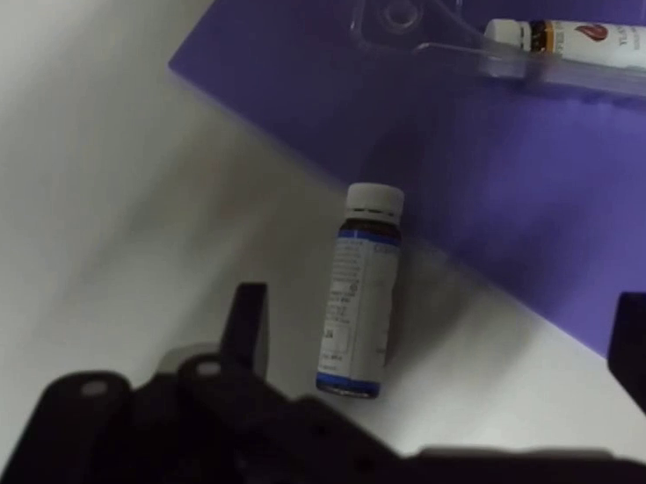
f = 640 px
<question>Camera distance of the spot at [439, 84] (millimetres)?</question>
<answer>265 mm</answer>
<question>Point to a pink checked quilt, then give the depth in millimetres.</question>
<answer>The camera can't see the pink checked quilt from here.</answer>
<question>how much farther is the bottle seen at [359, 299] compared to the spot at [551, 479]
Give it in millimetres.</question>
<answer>141 mm</answer>
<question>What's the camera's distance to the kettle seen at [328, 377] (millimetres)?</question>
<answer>I don't see the kettle anywhere in the frame.</answer>
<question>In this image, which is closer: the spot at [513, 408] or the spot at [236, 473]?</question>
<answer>the spot at [236, 473]</answer>
